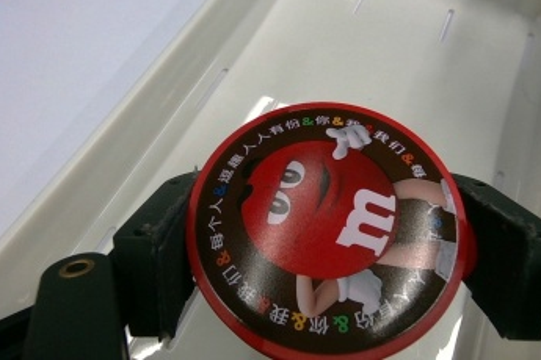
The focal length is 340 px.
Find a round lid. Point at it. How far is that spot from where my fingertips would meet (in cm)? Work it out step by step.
Where the fingertips would meet: at (320, 194), depth ~ 11.4 cm
Round lid: at (326, 224), depth ~ 7.2 cm
Forward = object depth - fingertip depth = 7.2 - 11.4 = -4.2 cm
Right of the fingertips ~ -0.2 cm
Down from the fingertips ~ 0.4 cm
Distance = sqrt(forward**2 + right**2 + down**2) = sqrt((-4.2)**2 + (-0.2)**2 + 0.4**2) = 4.2 cm
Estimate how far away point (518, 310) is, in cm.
6.5
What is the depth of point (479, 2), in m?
0.243
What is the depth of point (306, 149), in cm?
7.9
